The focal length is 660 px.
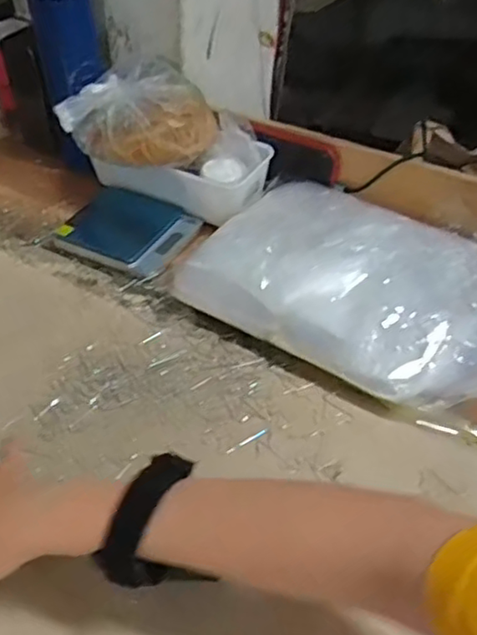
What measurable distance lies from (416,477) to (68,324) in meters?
0.340

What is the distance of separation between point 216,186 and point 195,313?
0.142 m

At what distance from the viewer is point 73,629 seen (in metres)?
0.405

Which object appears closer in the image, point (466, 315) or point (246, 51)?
point (466, 315)

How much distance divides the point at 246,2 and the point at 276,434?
53.1cm

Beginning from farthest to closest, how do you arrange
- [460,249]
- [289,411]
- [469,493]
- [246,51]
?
1. [246,51]
2. [460,249]
3. [289,411]
4. [469,493]

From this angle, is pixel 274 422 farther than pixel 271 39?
No

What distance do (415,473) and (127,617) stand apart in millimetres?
240

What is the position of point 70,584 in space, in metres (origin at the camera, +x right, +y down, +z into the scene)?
(-0.113, 0.179, 0.422)

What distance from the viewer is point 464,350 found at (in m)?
0.531

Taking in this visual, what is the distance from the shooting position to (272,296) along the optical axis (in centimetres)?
58.9

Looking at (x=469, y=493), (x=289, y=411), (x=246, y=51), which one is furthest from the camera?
(x=246, y=51)

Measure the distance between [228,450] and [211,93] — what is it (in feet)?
1.513

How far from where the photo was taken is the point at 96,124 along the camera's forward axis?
2.217 ft

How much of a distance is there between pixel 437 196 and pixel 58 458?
16.35 inches

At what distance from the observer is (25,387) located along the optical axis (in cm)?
56.1

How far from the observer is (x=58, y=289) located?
2.144ft

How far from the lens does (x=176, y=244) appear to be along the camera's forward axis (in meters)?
0.691

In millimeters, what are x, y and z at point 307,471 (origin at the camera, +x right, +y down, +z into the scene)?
(53, 121, 502)

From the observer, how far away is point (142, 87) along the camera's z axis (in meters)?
0.670

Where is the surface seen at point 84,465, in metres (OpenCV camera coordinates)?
(-0.121, 0.117, 0.505)

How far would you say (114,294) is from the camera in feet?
2.131

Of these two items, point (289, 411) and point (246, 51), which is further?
point (246, 51)
